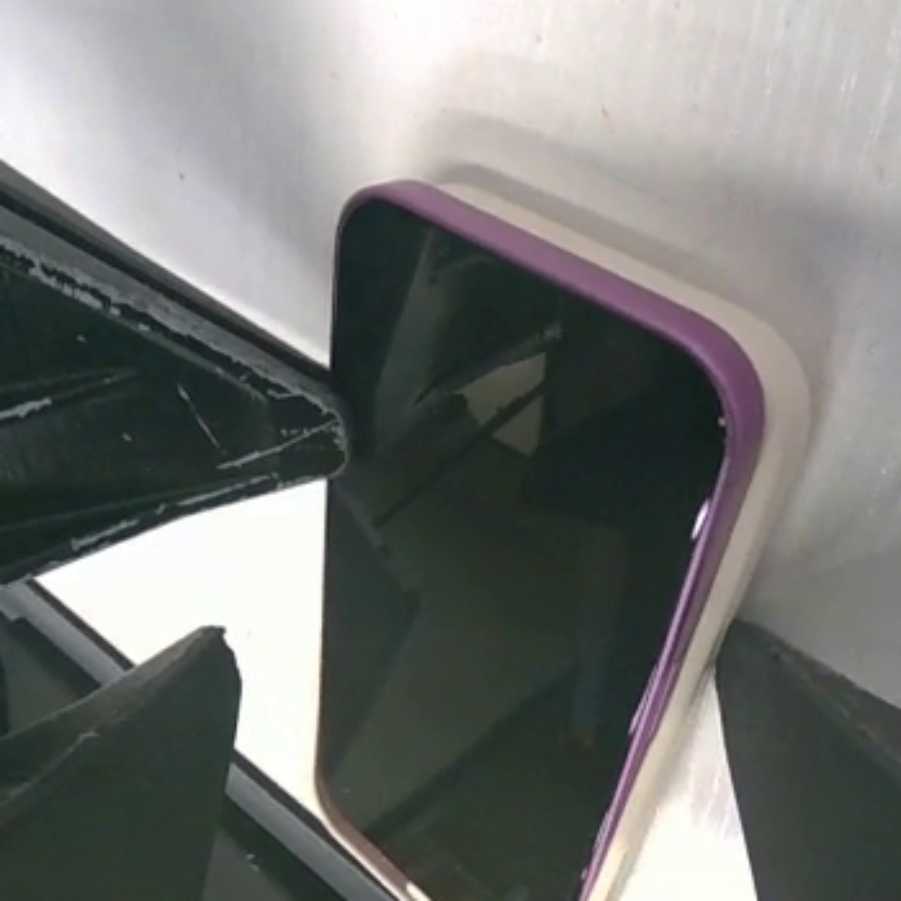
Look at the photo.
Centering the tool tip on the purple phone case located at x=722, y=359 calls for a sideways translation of 3cm right.
